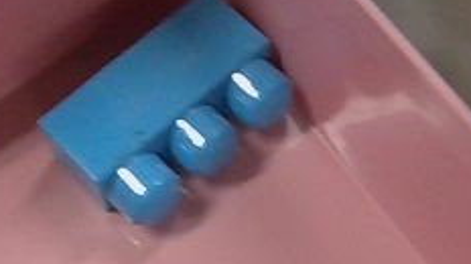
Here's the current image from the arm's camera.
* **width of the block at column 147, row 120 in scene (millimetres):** 63
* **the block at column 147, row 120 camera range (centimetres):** 38
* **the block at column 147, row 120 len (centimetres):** 10
